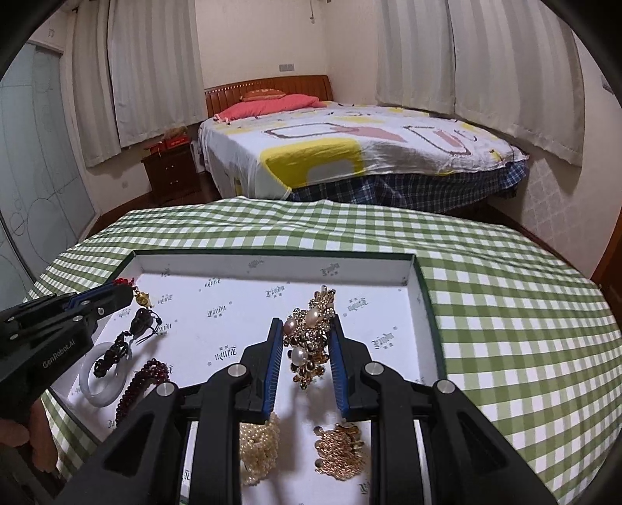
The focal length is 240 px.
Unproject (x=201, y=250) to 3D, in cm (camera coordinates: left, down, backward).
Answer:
(10.7, -1.7, -23.5)

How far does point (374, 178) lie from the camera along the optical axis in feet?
1.61

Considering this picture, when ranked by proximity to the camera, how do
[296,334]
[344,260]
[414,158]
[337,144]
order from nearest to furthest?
1. [296,334]
2. [344,260]
3. [337,144]
4. [414,158]

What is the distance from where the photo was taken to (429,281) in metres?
0.21

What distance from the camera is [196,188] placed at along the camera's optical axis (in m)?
1.94

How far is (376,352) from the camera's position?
16.6 centimetres

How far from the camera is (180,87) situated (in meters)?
1.51

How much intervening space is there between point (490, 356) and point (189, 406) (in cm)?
21.1

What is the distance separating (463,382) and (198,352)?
21.3cm

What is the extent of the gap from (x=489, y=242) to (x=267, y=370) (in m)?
0.37

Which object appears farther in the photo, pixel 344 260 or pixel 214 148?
pixel 214 148

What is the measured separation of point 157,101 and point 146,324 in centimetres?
236.1

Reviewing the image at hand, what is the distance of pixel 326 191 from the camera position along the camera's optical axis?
1.558 ft

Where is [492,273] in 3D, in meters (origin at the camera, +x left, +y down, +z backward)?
(-0.216, 0.008, -0.209)

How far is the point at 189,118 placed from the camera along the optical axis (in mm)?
1733

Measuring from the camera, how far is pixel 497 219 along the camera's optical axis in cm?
110.3

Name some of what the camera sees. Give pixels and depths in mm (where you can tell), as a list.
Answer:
- gold-and-pearl brooch [311, 338]: 115 mm
- pale jade bangle [99, 388]
- dark pendant [139, 321]: 191 mm
- dark red bead string [142, 382]
- gold charm [142, 299]: 164 mm

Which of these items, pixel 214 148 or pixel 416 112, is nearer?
pixel 214 148
